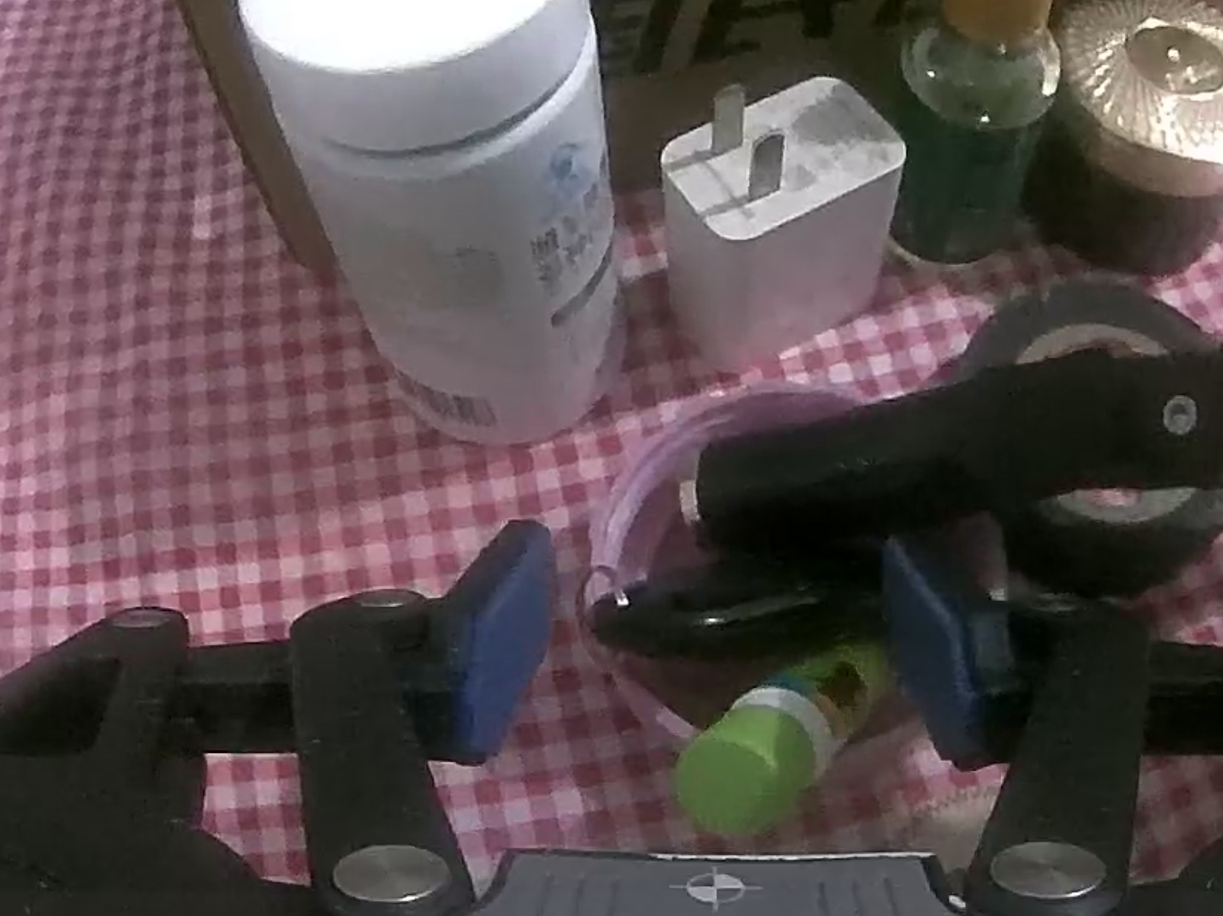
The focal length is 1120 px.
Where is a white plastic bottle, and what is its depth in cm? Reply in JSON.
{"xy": [416, 14], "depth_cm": 14.2}
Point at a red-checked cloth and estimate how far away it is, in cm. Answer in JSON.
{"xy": [111, 401], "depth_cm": 22.3}
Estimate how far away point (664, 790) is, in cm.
18.3
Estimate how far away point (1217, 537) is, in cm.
21.1
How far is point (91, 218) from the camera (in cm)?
25.0
